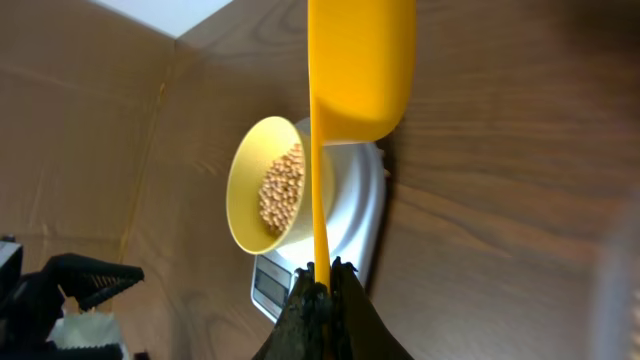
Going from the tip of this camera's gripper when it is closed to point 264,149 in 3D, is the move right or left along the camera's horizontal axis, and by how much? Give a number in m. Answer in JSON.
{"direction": "left", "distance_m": 0.051}

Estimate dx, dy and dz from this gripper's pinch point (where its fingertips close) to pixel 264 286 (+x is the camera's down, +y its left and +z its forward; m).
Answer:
(0.085, 0.058, 0.264)

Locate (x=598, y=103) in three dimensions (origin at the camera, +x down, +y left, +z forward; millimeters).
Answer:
(-43, -161, 183)

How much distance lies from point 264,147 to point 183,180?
0.41 metres

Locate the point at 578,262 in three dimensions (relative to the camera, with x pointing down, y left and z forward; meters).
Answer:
(0.046, -0.144, 0.177)

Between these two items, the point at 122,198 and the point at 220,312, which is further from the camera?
the point at 122,198

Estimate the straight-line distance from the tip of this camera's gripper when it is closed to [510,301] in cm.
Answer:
16.2

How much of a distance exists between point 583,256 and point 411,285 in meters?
0.11

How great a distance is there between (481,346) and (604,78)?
6.91 inches

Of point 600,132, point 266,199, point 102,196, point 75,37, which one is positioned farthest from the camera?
point 102,196

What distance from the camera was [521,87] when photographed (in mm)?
216

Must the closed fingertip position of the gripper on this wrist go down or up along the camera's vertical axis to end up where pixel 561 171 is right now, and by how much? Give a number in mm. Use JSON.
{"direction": "up", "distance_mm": 39}

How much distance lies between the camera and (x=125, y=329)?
2.520 ft

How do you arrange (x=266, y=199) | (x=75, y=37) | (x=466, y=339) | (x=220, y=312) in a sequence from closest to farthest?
(x=466, y=339), (x=266, y=199), (x=220, y=312), (x=75, y=37)

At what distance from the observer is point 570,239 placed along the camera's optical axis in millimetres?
181

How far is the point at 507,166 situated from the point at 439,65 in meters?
0.10

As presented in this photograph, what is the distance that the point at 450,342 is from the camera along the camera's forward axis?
21.8cm

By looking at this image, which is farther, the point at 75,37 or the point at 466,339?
the point at 75,37

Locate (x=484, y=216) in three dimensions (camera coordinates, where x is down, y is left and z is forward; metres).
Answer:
(0.026, -0.113, 0.217)

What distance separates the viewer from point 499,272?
205 millimetres

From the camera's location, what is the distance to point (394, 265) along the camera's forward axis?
0.860 feet

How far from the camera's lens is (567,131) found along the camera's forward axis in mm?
192

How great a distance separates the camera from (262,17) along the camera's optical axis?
0.53 meters

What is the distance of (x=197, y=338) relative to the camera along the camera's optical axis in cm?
49.2

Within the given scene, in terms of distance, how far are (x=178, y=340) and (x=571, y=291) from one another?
56.3cm

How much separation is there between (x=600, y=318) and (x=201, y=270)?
494mm

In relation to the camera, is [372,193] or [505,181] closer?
[505,181]
